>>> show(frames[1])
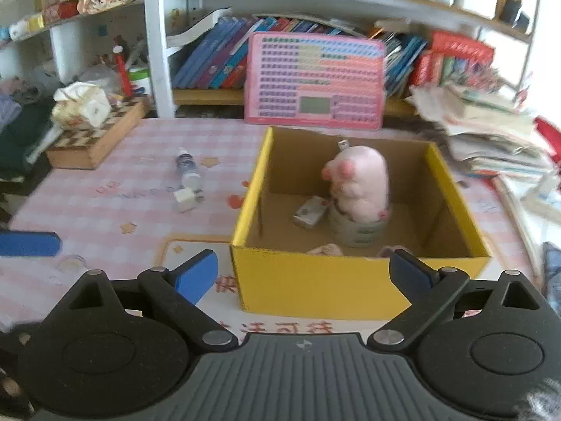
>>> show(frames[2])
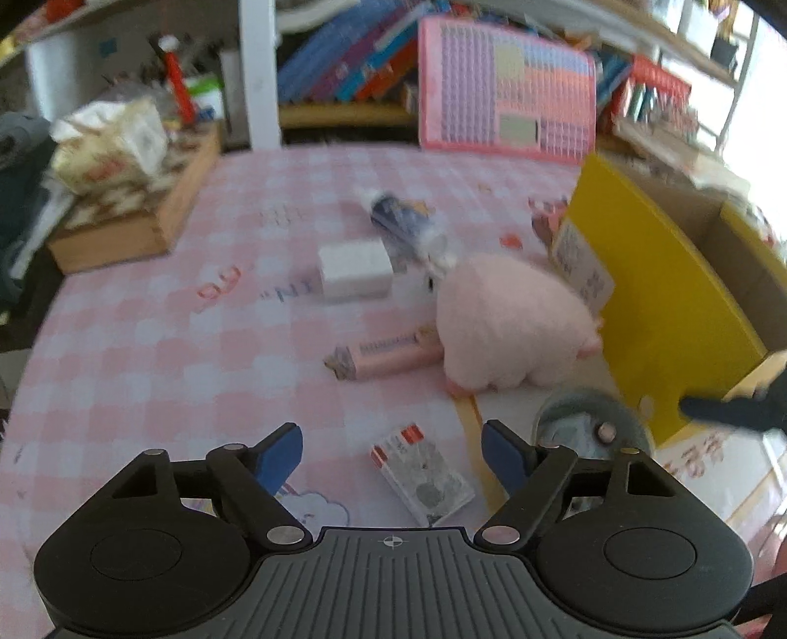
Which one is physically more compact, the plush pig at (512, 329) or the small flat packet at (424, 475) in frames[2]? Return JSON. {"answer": "small flat packet"}
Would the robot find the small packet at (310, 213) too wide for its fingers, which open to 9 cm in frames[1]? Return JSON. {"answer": false}
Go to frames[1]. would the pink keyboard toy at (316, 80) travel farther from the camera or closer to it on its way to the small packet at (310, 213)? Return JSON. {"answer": "closer"}
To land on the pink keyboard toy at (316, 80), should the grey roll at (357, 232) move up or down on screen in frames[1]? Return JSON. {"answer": "up"}
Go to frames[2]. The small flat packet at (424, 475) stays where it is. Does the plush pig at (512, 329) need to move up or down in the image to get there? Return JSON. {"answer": "down"}
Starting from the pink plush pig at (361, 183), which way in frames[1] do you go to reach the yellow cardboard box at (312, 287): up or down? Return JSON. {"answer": "down"}
